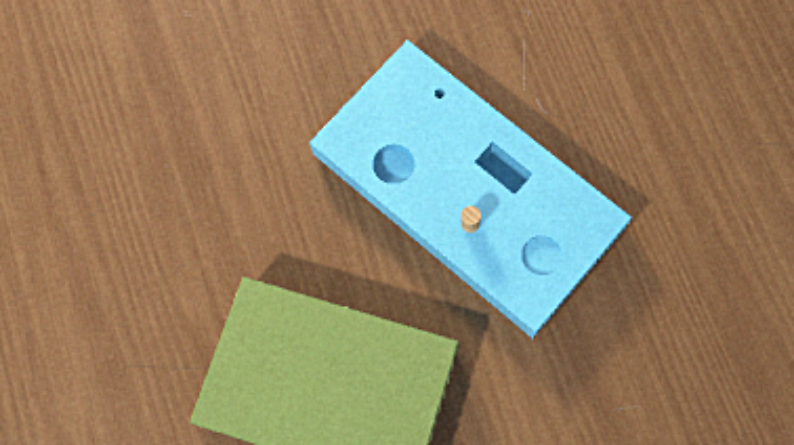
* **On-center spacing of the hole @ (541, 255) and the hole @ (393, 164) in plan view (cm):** 10
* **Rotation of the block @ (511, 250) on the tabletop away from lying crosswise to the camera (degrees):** 41
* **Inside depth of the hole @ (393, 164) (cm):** 1
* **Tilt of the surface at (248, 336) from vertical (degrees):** 90
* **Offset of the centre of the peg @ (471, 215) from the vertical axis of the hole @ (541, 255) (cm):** 4
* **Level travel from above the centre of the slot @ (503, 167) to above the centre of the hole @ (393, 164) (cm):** 6
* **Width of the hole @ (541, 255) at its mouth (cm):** 2
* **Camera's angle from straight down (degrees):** 16
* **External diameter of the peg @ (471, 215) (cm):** 1
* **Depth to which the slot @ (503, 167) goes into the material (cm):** 2
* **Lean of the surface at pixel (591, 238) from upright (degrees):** 90
